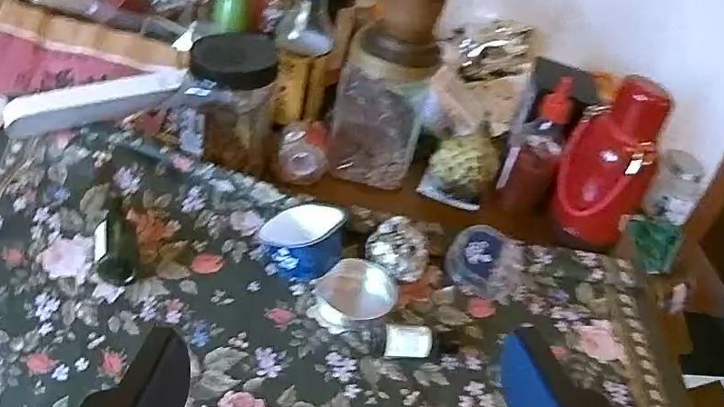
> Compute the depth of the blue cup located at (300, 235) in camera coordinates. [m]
About 0.479 metres
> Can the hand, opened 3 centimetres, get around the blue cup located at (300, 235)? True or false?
False
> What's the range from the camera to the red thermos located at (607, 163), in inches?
About 21.5 inches
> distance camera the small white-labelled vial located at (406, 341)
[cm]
About 44.3 centimetres
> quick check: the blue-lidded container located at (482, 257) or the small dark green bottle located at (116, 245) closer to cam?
The small dark green bottle
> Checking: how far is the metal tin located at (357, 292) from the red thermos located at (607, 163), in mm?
About 299 millimetres
